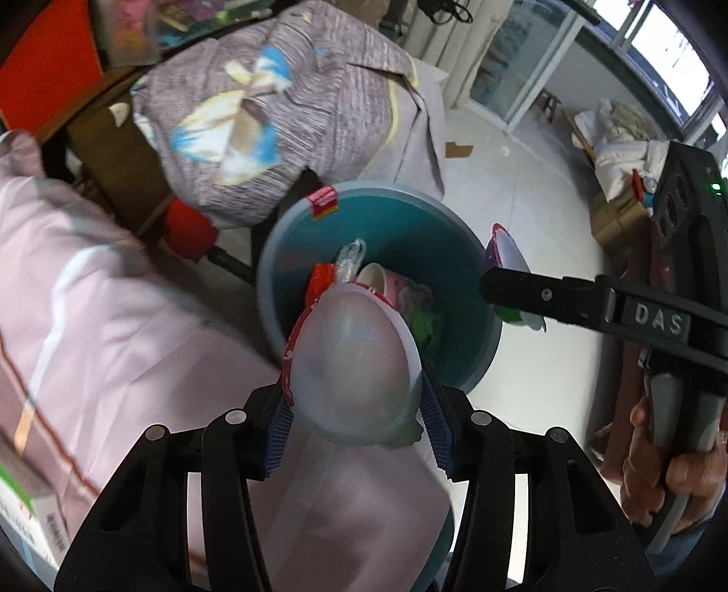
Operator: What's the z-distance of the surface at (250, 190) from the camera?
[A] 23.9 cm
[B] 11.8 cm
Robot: [A] 23.9 cm
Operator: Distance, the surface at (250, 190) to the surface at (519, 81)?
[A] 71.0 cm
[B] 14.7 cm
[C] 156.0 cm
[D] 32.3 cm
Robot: [C] 156.0 cm
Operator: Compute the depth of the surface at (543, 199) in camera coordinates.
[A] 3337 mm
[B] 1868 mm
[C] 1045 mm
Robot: [C] 1045 mm
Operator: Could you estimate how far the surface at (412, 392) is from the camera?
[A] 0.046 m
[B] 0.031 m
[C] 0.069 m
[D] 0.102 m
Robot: [D] 0.102 m
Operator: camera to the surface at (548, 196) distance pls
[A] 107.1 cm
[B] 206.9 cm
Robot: [A] 107.1 cm
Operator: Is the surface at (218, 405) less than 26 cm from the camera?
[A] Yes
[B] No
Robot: [A] Yes
